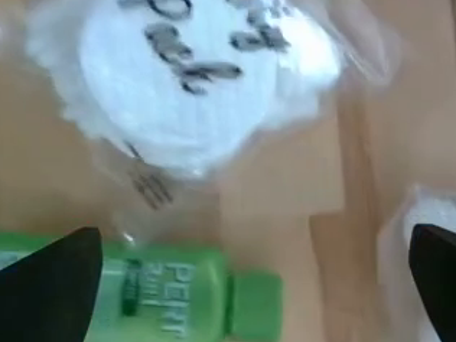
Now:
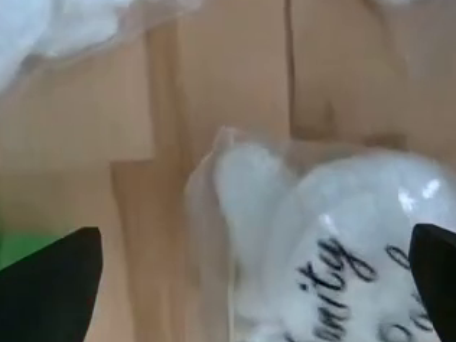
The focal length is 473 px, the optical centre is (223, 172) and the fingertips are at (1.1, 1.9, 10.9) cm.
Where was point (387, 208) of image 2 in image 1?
out of view
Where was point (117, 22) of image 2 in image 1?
[317, 100]
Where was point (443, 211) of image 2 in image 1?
out of view
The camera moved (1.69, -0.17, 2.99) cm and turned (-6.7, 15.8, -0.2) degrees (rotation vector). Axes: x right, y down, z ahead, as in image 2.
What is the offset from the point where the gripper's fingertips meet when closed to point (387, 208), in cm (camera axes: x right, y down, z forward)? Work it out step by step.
In image 1: out of view, so can't triangulate
Depth by eye ~ 14.6 cm
Right of the camera = (x - centre x) * depth / focal length = (387 - 223) * 14.6 / 473 = 5.1 cm
Down from the camera = (y - centre y) * depth / focal length = (208 - 172) * 14.6 / 473 = 1.1 cm
Offset = (right, down, depth) - fingertips = (5.1, 1.1, 14.6) - (1.1, 1.9, 10.9) = (4.0, -0.8, 3.7) cm
Between the fingers? no
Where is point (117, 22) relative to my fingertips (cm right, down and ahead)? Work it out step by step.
In image 1: (317, 100)
Lens distortion: small
With the camera's turn undone = (317, 100) rotated by (6.7, -15.8, 0.2) degrees = (186, 44)
Disparity in x = 186 - 117 = 69 px
Pixels from centre = 186 - 223 = -37 px
Depth = (focal length * move right - pixels from centre * move ahead) / disparity = (473 * 1.69 - (-37) * 2.99) / 69 = (799.37 - (-110.63)) / 69 = 910 / 69 = 13.2 cm
Right of the camera = (x - centre x) * depth / focal length = (117 - 223) * 13.2 / 473 = -3.0 cm
Down from the camera = (y - centre y) * depth / focal length = (22 - 172) * 13.2 / 473 = -4.2 cm
Offset = (right, down, depth) - fingertips = (-3.0, -4.2, 13.2) - (1.1, 1.9, 10.9) = (-4.1, -6.1, 2.3) cm
Between the fingers? no
